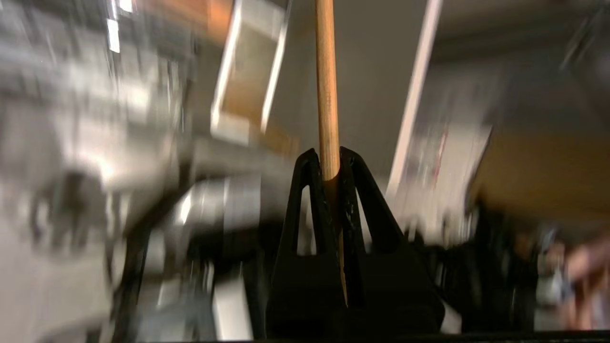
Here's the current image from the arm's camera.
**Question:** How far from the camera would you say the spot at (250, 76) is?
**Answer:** 16.8 in

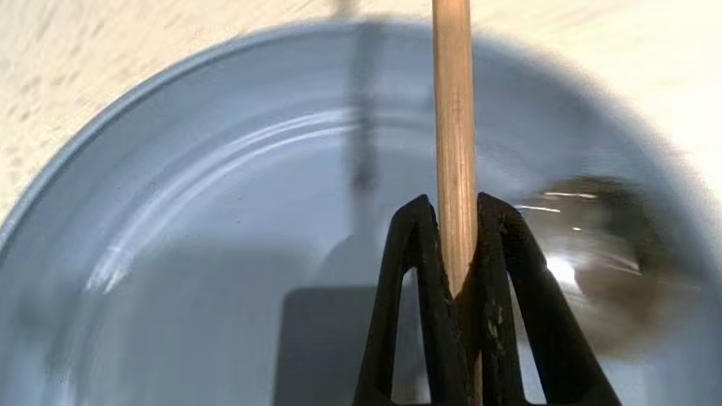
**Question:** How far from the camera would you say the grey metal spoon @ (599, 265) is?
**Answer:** 6.3 in

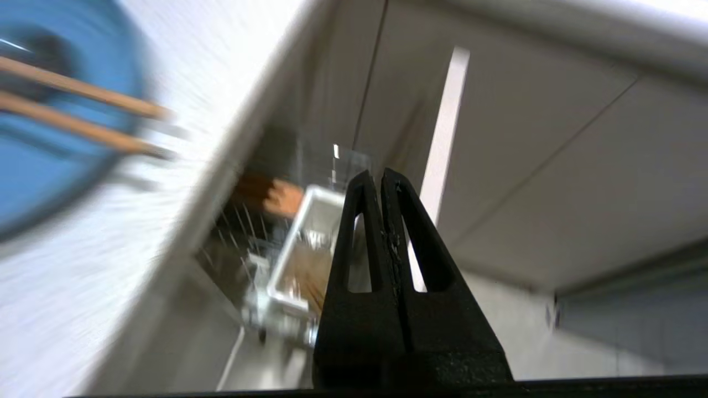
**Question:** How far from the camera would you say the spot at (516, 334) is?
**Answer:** 41.7 in

